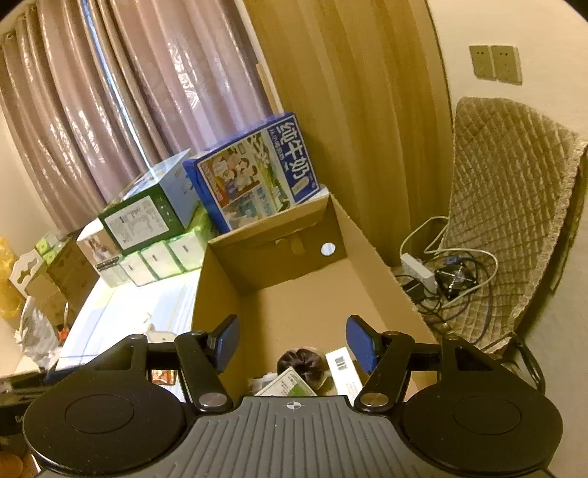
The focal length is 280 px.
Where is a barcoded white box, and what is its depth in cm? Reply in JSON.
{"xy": [342, 364], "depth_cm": 28.9}
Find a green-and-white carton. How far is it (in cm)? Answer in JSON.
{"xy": [289, 384], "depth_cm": 27.1}
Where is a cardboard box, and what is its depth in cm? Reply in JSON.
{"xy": [371, 250], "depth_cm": 29.2}
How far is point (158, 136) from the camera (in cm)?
134.3
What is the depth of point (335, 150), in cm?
72.1
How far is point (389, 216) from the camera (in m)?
0.861
